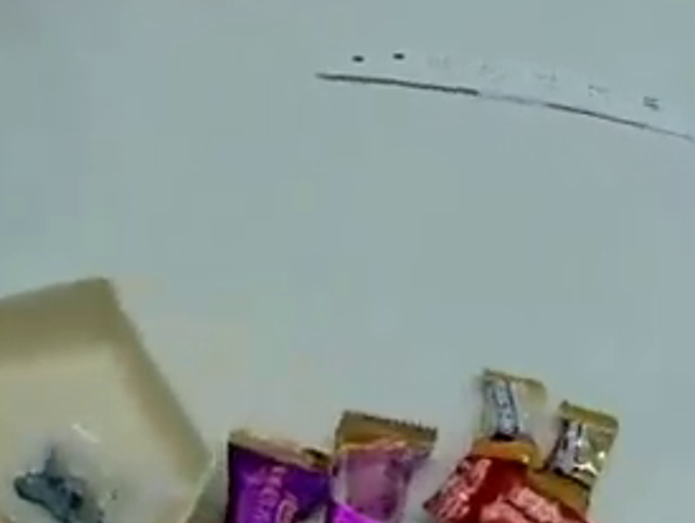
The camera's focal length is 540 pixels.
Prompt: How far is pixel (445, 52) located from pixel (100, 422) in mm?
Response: Roughly 369 millimeters in a straight line.

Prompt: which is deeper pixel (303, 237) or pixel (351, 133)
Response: Pixel (351, 133) is further away.

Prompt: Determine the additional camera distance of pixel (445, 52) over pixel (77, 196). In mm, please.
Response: 77 millimeters farther.

